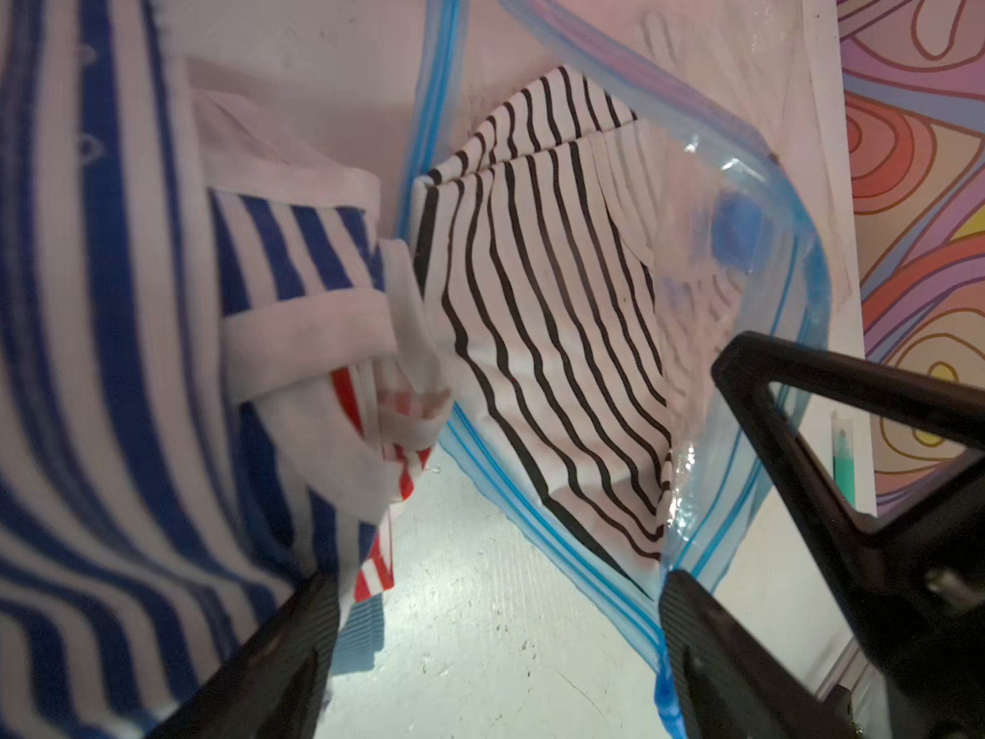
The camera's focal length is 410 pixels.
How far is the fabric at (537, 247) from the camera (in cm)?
18.6
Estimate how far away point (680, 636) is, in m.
0.08
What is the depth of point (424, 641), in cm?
17.5
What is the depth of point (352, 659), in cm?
15.6
